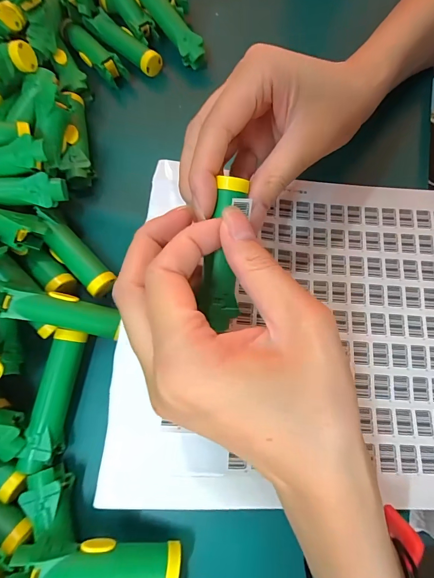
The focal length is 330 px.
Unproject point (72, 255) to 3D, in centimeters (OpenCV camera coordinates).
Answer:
(-9.6, -2.4, 23.3)

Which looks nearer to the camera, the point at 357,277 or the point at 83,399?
the point at 357,277

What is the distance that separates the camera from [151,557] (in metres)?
0.195

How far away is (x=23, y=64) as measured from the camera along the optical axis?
23.7 cm

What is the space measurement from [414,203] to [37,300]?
0.266 meters

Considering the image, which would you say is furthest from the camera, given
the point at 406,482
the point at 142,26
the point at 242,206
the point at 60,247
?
the point at 142,26

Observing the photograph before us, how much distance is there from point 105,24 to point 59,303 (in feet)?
0.817

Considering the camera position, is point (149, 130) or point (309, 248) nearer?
point (309, 248)

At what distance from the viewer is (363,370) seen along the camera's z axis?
0.210 meters

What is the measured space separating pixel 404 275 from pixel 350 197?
2.78 inches

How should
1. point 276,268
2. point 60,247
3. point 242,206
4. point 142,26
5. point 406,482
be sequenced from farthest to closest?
point 142,26 > point 60,247 > point 406,482 > point 242,206 > point 276,268

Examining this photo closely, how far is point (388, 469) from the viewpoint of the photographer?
0.643 feet

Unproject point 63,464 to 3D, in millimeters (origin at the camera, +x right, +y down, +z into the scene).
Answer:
(-91, 105, 220)

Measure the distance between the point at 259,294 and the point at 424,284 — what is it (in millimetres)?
155

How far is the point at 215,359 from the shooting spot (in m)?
0.117

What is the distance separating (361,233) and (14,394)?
25.9 cm

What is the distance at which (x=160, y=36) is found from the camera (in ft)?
0.906

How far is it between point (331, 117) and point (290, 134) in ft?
0.083

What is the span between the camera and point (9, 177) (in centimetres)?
22.2

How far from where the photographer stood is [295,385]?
0.120 m

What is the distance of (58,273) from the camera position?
0.235 metres

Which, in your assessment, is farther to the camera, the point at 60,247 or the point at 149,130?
the point at 149,130

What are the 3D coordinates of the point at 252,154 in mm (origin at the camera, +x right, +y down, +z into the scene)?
(23, -84, 195)
